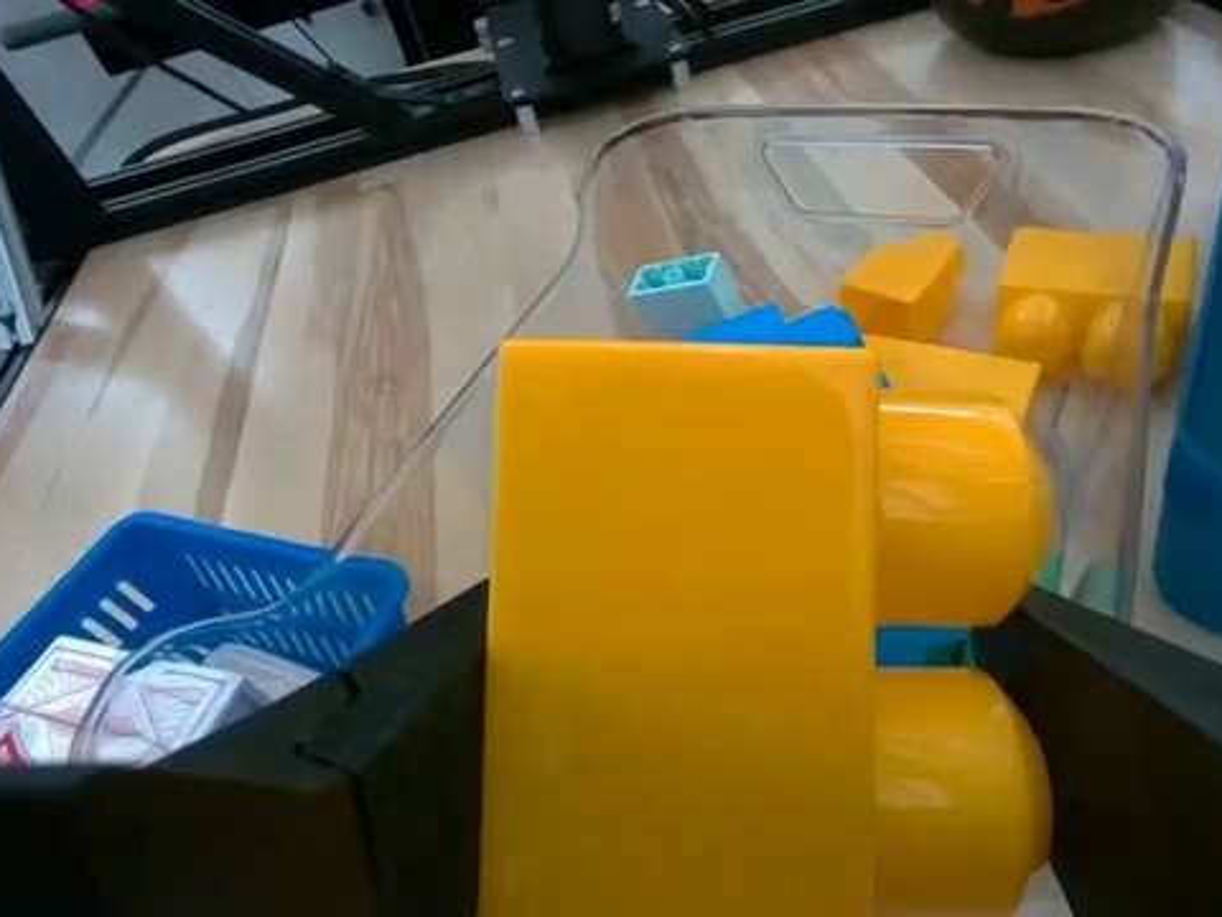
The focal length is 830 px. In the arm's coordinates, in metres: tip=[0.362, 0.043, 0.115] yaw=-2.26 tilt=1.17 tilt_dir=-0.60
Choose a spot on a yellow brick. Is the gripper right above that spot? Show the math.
Yellow brick: pixel (744, 612)
Going straight down, the gripper lands at: (762, 605)
Error right in the picture ~ 0.001 m
Error up in the picture ~ -0.021 m
Picture right, in the arm's axes = (cos(yaw), sin(yaw)) = (cos(-2.26), sin(-2.26)) = (-0.636, -0.772)
Picture up, in the arm's axes = (-sin(yaw), cos(yaw)) = (0.772, -0.636)
Move = error right * picture right + error up * picture up = 0.001 * (-0.636, -0.772) + (-0.021) * (0.772, -0.636) = (-0.017, 0.013) m
New position = tip + move = (0.362, 0.043) + (-0.017, 0.013) = (0.345, 0.056) m
Length of the move = sqrt((-0.017)**2 + 0.013**2) = 0.021 m
Lined up (within 0.02 m)? 0.021 >= 0.02, so no
